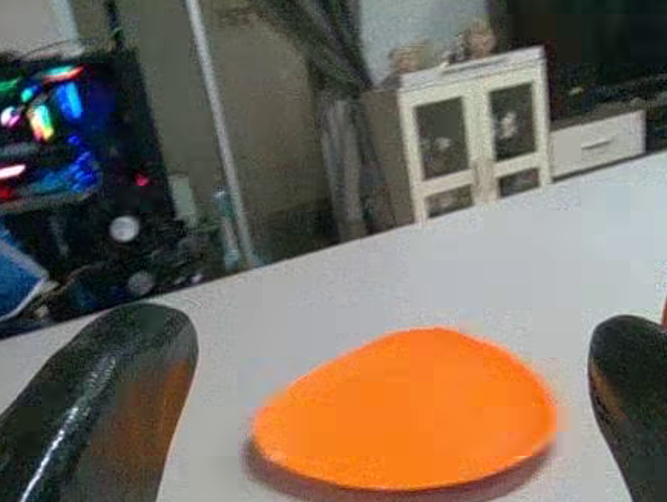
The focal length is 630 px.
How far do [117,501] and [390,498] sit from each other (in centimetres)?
32.9

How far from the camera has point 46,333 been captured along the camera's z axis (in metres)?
0.827

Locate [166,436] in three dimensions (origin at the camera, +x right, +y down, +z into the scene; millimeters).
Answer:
(-25, 28, 92)

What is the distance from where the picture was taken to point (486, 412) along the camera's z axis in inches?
16.92

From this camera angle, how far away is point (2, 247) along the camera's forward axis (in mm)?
976

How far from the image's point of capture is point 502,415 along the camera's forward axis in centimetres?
42.0

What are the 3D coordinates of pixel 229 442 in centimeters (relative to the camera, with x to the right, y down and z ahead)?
(-7.8, 14.4, 46.3)

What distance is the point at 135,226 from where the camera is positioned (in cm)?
120.1

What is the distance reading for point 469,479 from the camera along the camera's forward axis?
1.182ft

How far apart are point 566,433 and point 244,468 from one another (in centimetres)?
21.9

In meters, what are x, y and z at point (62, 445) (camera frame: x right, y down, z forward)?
(-0.027, 0.020, 0.063)

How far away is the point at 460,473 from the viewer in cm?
37.1

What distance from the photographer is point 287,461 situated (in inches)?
16.28

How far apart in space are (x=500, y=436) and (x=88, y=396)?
0.373m

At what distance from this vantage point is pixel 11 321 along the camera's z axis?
0.945 meters
